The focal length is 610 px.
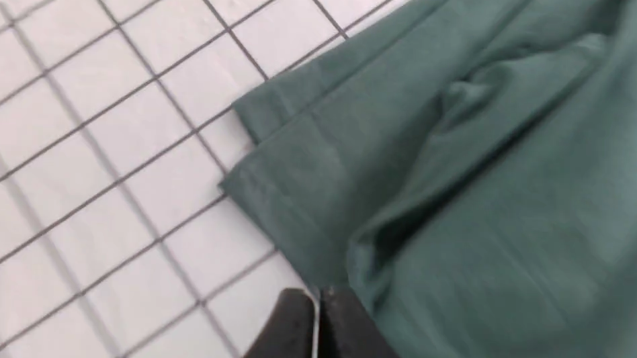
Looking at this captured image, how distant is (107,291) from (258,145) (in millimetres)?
106

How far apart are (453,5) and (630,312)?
168 millimetres

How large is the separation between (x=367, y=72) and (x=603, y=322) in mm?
156

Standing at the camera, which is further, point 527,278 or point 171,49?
point 171,49

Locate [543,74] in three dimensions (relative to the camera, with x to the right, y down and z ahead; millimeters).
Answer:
(103, -48, 283)

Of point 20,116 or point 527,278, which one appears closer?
point 527,278

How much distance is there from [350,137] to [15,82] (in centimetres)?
18.7

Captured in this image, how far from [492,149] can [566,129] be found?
0.031 meters

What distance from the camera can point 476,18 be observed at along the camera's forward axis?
1.027ft

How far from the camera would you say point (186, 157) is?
12.53 inches

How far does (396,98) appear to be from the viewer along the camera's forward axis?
0.303 metres

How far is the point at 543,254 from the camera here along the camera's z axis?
0.834 feet

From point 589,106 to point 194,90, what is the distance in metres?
0.193

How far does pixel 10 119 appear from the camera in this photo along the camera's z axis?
1.068 ft

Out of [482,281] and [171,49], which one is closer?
[482,281]

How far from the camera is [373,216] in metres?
0.288

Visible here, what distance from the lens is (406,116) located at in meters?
0.300

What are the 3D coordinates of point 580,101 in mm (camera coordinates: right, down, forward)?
(113, -33, 266)

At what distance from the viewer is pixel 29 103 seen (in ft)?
1.071

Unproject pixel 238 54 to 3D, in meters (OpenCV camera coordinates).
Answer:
(-0.043, -0.068, 0.327)

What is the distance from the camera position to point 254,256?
303mm
